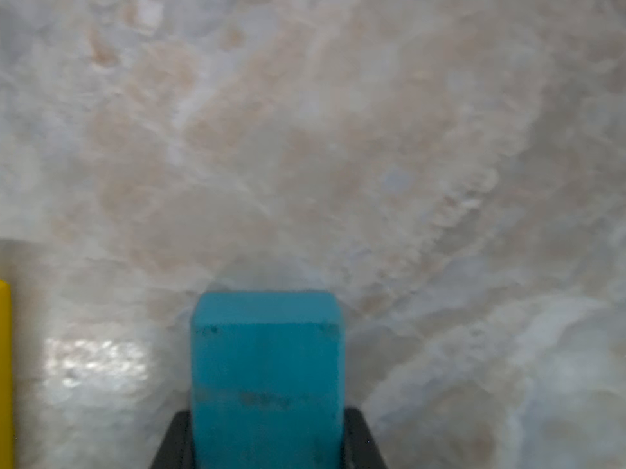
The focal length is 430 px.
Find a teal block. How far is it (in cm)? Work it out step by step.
Pixel: (267, 340)
Endpoints: (193, 433), (342, 433)
Apparent size = 342 - 193 = 149 px
Real size ≈ 2.8 cm
Depth = focal length · real size / apparent size = 430 · 2.8 / 149 = 8.1 cm
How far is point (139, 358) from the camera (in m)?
0.10
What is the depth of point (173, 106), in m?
0.09
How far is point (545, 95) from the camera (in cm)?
9.0
